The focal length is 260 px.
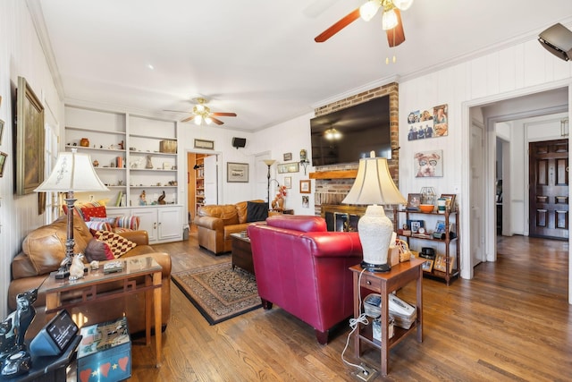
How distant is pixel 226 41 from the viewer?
2.85m

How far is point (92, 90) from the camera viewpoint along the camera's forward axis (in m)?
4.24

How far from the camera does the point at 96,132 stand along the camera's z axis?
507cm

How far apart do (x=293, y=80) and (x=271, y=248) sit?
9.03ft

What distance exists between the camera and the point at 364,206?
4.13m

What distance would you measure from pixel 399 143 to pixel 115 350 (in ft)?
12.9

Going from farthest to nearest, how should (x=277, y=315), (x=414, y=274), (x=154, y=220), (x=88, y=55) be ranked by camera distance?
(x=154, y=220)
(x=88, y=55)
(x=277, y=315)
(x=414, y=274)

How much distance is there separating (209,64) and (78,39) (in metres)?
1.37

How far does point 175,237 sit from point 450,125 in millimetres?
5369

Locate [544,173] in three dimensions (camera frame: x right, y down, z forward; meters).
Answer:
(5.59, -0.39, 5.61)

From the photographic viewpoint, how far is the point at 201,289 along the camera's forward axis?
9.78ft

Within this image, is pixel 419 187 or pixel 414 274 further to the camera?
pixel 419 187

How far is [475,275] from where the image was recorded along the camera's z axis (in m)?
3.39

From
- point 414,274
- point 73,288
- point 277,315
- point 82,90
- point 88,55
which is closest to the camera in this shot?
point 73,288

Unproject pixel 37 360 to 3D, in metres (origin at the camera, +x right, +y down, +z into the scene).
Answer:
(-1.02, 0.69, 1.06)

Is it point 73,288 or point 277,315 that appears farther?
point 277,315

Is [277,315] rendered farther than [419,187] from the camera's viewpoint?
No

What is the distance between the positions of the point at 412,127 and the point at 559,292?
2.49m

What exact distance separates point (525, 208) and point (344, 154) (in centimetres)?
468

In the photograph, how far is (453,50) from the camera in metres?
3.05

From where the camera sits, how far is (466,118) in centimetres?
326

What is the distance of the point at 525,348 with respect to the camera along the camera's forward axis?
187 centimetres

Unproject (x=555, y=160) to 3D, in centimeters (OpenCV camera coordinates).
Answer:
(570, -64, 548)
